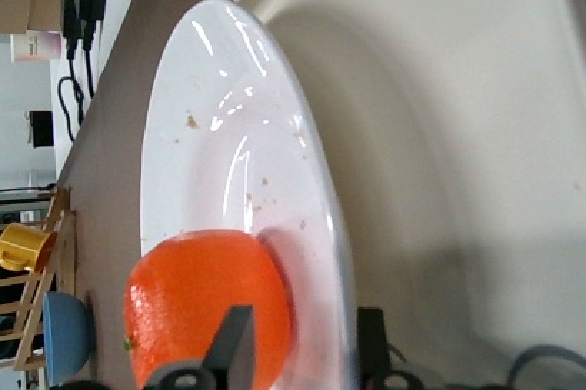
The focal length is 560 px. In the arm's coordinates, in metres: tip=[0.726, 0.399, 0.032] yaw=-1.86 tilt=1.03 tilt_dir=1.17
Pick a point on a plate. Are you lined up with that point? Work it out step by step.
Plate: pixel (240, 123)
Where the gripper would land if it went straight down: (386, 321)
Gap right in the image ≈ -0.100 m
Gap up in the image ≈ 0.065 m
Image right, in the arm's axes = (cos(yaw), sin(yaw)) = (cos(-1.86), sin(-1.86)) = (-0.285, -0.958)
Image up, in the arm's axes = (-sin(yaw), cos(yaw)) = (0.958, -0.285)
Move = gap right * image right + gap up * image up = -0.100 * (-0.285, -0.958) + 0.065 * (0.958, -0.285) = (0.091, 0.077) m
Target = tip + move = (0.726, 0.399) + (0.091, 0.077) = (0.817, 0.476) m
Distance to move = sqrt(0.091^2 + 0.077^2) = 0.119 m
Lined up (within 0.02 m)? 0.119 >= 0.02, so no
